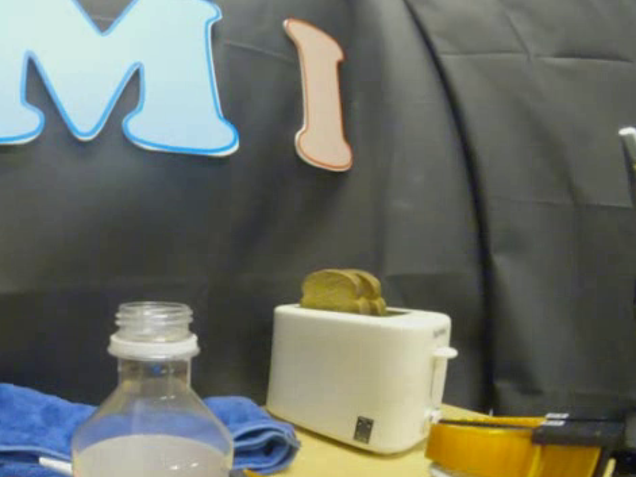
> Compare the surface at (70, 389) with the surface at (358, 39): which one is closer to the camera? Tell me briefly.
the surface at (70, 389)
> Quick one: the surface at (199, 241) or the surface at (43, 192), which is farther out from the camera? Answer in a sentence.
The surface at (199, 241) is farther.
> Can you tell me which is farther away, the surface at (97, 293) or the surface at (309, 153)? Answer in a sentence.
The surface at (309, 153) is more distant.
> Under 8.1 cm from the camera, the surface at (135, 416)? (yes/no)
No.
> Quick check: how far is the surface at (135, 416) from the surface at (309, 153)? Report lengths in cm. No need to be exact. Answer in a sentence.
My estimate is 63 cm.
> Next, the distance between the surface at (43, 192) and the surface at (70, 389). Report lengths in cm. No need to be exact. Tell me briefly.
28 cm or so.
